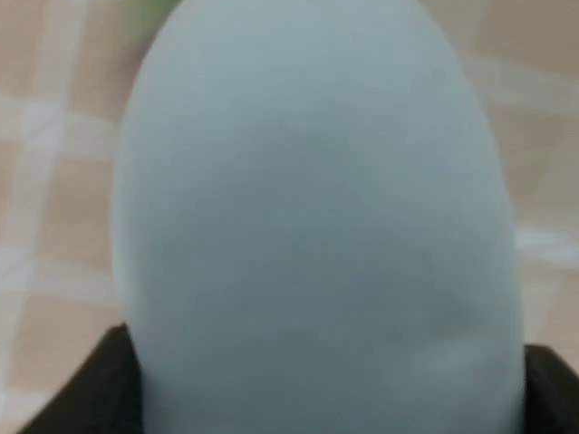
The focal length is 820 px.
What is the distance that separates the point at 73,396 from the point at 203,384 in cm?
1.5

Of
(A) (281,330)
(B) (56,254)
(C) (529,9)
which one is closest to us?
(A) (281,330)

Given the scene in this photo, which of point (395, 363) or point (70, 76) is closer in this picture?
point (395, 363)

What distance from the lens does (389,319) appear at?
0.315 feet

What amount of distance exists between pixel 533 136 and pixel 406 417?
0.116 metres

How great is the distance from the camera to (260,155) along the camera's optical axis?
98 millimetres

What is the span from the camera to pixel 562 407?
9.3 centimetres

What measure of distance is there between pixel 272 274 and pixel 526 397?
0.111 feet

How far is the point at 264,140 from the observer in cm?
9.8

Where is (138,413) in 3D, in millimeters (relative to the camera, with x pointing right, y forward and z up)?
(-18, 97, -23)

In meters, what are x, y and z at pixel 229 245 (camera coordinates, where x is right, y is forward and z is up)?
(-0.007, 0.098, -0.003)

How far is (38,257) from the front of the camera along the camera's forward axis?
214 mm

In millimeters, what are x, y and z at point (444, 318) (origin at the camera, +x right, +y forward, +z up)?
(19, 99, -12)

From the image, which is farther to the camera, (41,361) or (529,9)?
(41,361)

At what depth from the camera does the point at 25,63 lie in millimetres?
197

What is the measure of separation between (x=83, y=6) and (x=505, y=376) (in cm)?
13.5

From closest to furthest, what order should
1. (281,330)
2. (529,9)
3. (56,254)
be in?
1. (281,330)
2. (529,9)
3. (56,254)

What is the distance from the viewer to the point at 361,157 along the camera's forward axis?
0.098 m

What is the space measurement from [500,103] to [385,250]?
108mm

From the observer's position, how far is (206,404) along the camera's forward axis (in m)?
0.098

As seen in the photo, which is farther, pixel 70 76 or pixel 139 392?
pixel 70 76

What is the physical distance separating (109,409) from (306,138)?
0.039 metres

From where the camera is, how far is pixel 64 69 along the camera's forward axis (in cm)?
19.7
